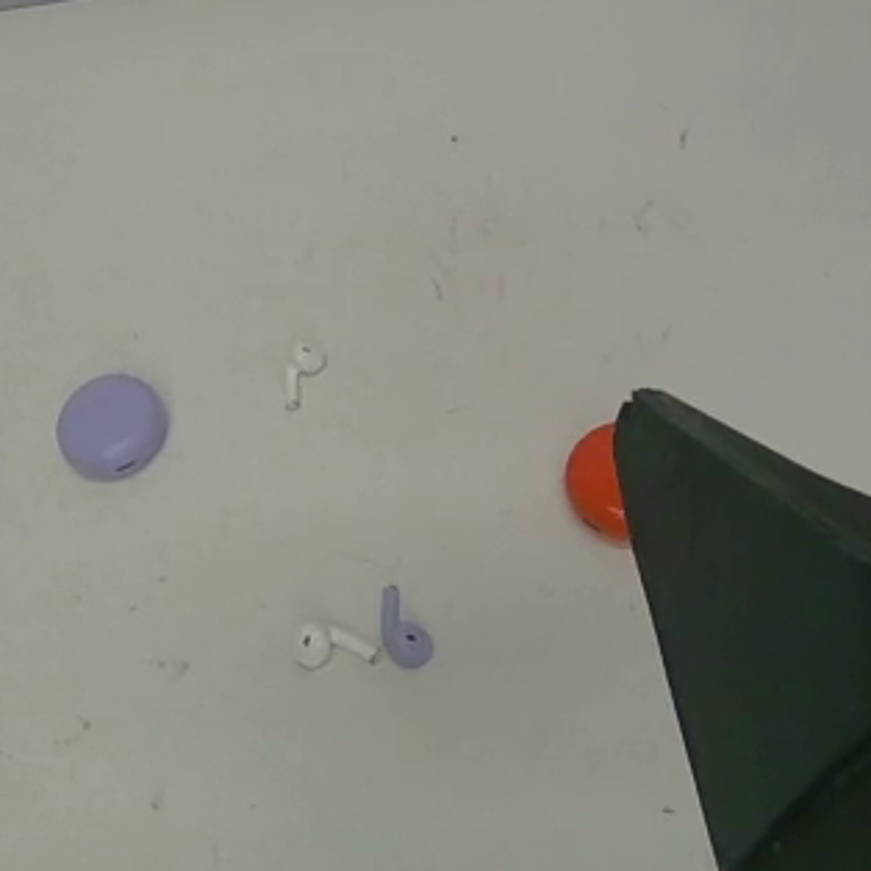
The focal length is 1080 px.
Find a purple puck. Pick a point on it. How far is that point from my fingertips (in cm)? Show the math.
Where the fingertips would meet: pixel (301, 410), depth: about 14.9 cm
Purple puck: pixel (115, 420), depth: about 47.9 cm
Ahead = object depth - fingertip depth = 47.9 - 14.9 = 33.0 cm
Right of the fingertips: about -8.6 cm
Down from the fingertips: about 4.4 cm
Distance = sqrt(ahead^2 + right^2 + down^2) = sqrt(33.0^2 + (-8.6)^2 + 4.4^2) = 34.4 cm
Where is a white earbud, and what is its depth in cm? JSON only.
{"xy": [303, 359], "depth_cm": 50.1}
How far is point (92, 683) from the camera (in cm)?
42.4
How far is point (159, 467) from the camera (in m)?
0.482
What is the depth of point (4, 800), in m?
0.401
